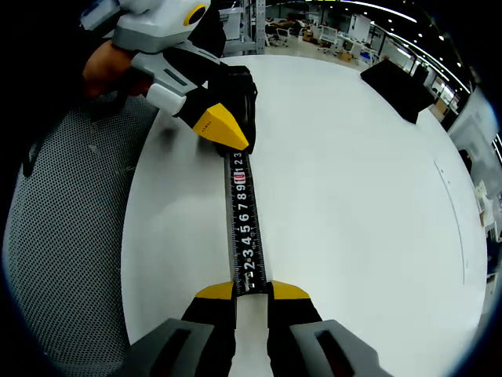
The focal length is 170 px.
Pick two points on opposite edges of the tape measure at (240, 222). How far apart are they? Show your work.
Physical span ≈ 2.2 cm
Edge pixels: (229, 224), (257, 221)
Span in pixels = √((257 − 229)² + (224 − 221)²) = 28 px
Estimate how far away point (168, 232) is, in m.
0.143
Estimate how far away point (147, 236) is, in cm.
14.1
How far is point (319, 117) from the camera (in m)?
0.210
